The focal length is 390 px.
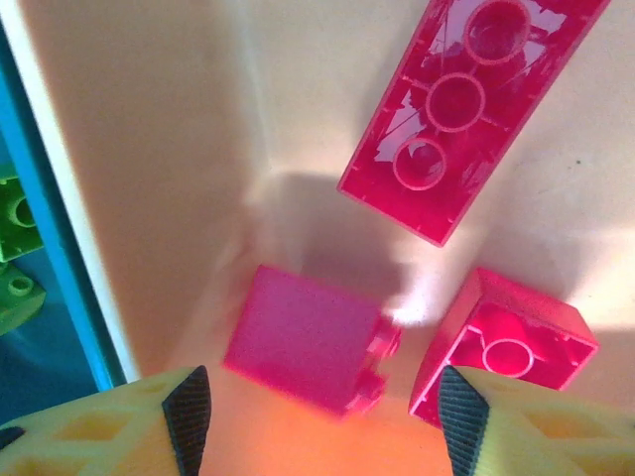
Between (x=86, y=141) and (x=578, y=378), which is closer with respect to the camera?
(x=86, y=141)

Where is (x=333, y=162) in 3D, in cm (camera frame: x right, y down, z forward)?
(0.5, -2.6, 12.7)

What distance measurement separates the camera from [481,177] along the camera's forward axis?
0.10 m

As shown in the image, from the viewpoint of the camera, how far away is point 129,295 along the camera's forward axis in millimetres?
89

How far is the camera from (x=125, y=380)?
95 millimetres

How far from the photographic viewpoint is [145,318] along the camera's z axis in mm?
93

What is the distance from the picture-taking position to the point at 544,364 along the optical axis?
0.339 ft

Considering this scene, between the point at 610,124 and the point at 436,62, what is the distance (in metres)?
0.05

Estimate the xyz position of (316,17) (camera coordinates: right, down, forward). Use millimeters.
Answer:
(-1, -66, 113)

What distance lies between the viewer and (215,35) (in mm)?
114

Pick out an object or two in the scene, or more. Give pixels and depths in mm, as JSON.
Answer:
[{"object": "blurred red brick", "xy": [307, 343], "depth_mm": 114}]

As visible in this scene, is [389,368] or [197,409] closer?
[197,409]

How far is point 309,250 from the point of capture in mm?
140

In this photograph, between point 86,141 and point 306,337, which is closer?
point 86,141

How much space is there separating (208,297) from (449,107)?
8.3 centimetres

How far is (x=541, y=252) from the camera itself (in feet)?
0.39

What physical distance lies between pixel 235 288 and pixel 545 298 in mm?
95

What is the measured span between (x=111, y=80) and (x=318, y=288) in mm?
74
